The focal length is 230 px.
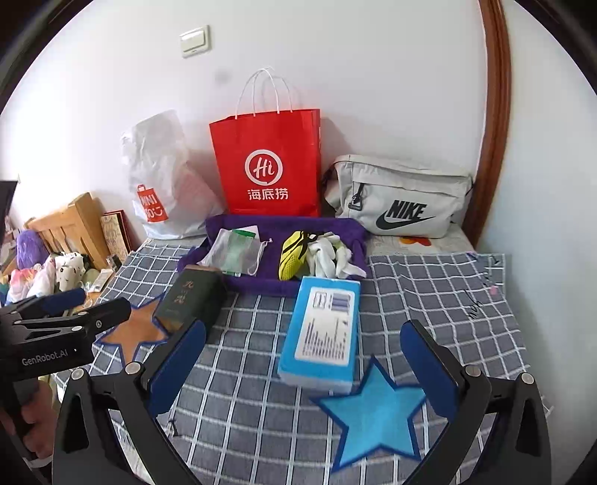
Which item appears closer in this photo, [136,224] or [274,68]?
[274,68]

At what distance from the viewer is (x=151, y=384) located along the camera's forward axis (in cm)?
5.8

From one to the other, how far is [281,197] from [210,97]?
0.347m

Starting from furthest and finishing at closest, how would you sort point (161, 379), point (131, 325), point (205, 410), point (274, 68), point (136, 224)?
point (136, 224) → point (274, 68) → point (131, 325) → point (205, 410) → point (161, 379)

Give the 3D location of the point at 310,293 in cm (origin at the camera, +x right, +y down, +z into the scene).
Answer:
(1.1, 5.5, 32.5)

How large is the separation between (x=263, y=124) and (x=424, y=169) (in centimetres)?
36.1

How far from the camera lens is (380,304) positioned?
14.63 inches

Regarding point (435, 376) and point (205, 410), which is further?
point (205, 410)

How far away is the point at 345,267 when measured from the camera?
15.04 inches

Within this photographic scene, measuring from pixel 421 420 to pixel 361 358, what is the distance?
0.129 meters

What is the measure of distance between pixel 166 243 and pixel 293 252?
1.235 ft

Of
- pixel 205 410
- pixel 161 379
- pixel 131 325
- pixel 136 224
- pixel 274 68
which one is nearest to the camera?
pixel 161 379

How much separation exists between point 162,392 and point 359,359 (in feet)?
0.938

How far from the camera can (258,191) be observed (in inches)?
20.05

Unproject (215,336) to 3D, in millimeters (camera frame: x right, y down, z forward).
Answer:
(-142, 133, 334)

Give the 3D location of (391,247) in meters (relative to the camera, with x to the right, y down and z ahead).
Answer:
(0.197, -0.014, 0.488)

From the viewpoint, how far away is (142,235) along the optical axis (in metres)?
0.782

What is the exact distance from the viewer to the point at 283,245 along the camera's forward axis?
46.6cm

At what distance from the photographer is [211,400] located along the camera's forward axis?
25.0cm

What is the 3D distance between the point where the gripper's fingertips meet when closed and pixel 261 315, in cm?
25.4

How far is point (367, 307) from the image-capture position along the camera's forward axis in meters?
0.369

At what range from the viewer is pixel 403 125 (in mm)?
482

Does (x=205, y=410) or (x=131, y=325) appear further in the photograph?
(x=131, y=325)

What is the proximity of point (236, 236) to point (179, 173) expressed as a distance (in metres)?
0.198

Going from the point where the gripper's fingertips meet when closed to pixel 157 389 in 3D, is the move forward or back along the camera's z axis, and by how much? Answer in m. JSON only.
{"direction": "back", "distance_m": 0.070}

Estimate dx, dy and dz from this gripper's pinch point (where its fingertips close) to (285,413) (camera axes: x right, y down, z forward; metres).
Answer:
(-0.024, 0.165, 0.110)

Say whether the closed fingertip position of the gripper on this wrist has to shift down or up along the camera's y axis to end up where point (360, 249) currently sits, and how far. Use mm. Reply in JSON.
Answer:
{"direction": "up", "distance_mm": 45}
